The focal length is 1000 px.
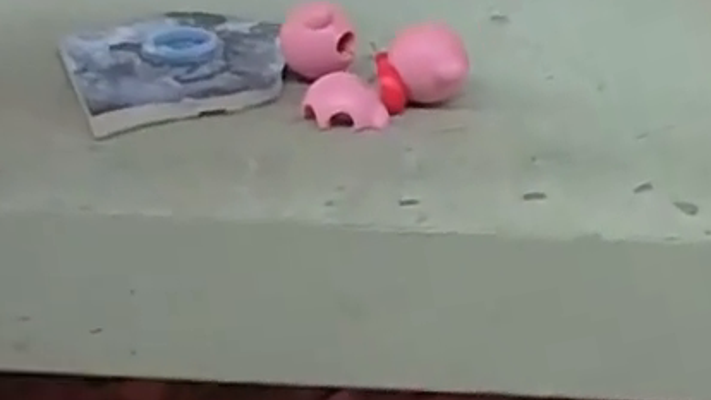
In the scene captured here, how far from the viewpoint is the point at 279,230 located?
11.89 inches

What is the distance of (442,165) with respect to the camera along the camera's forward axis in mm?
328

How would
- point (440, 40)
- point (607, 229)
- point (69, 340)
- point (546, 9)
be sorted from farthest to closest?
point (546, 9), point (440, 40), point (69, 340), point (607, 229)

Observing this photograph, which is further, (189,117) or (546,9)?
(546,9)

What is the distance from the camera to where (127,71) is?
38.1cm

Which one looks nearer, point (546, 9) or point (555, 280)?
point (555, 280)

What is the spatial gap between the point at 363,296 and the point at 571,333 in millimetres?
65

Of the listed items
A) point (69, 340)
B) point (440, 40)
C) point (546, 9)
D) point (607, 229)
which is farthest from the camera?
point (546, 9)

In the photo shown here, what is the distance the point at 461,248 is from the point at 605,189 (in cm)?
5.3

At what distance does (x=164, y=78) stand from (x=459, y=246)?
0.14 m

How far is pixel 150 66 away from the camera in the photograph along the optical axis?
1.259 ft

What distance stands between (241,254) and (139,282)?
0.115 feet

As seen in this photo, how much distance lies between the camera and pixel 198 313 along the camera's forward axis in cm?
31.9

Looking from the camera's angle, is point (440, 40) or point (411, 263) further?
point (440, 40)

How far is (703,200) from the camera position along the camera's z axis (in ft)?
1.00

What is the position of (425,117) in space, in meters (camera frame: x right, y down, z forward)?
(0.025, -0.030, 0.362)

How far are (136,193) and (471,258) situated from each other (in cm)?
10.6

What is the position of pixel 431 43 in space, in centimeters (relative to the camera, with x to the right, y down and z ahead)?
(2.8, -5.6, 36.2)

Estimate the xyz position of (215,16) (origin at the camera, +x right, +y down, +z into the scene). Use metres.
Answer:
(-0.062, -0.081, 0.445)

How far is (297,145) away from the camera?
0.34 metres

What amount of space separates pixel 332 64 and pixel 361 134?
0.139 feet

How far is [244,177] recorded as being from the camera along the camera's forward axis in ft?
1.06

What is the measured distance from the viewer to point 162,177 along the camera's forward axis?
0.32 meters
